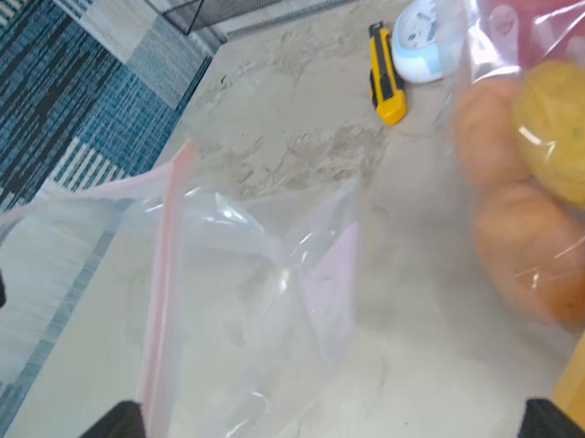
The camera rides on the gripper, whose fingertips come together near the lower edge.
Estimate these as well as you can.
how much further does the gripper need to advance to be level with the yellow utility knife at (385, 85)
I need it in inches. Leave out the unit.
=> 15.0
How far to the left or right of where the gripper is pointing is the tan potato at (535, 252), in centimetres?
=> right by 11.2
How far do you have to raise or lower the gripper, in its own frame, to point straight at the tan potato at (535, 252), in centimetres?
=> down by 4.0
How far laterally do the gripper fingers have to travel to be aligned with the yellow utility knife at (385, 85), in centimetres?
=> right by 5.3
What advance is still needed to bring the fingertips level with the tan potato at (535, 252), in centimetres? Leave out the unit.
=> 13.1
